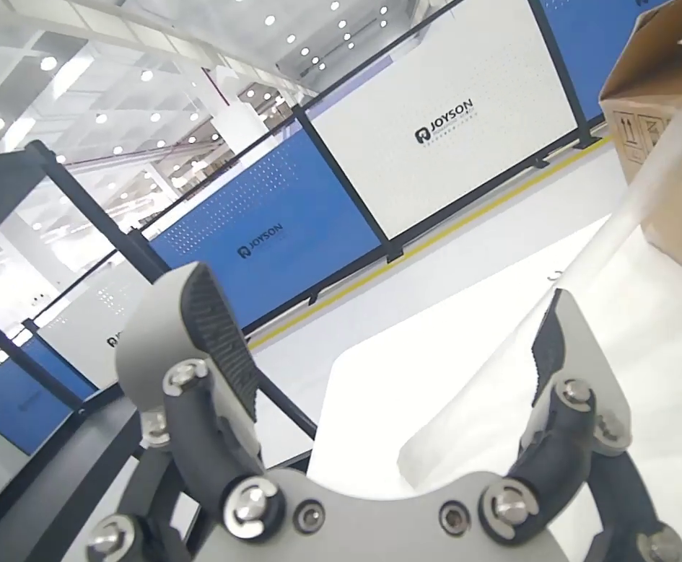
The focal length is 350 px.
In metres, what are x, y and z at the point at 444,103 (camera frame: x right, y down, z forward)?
(0.632, -1.100, 2.039)

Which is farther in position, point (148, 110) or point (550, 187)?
point (148, 110)

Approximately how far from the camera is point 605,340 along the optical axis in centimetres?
27.3

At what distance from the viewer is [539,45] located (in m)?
1.83

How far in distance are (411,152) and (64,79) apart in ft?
13.84

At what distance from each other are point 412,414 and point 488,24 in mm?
2321

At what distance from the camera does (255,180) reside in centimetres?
234.6

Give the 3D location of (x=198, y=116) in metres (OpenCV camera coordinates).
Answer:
(-2.060, -2.375, 5.101)

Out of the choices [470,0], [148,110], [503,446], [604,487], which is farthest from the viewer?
[148,110]

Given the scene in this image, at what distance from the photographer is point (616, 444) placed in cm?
7.0

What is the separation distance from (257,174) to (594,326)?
7.571 feet

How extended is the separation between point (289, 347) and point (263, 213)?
93.3 cm

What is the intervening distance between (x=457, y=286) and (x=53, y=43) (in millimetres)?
4834

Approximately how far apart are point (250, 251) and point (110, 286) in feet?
3.70

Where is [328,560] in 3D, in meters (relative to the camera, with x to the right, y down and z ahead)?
(-0.002, 0.043, 0.052)

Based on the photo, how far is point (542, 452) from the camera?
0.217 ft

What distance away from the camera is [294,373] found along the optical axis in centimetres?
198.2

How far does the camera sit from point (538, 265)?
0.41 m

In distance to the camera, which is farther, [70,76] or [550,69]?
[70,76]

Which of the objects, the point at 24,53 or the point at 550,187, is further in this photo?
the point at 24,53

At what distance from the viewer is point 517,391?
292mm

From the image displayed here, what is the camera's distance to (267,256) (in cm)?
257.5

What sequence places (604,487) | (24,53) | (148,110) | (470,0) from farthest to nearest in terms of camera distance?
(148,110), (24,53), (470,0), (604,487)
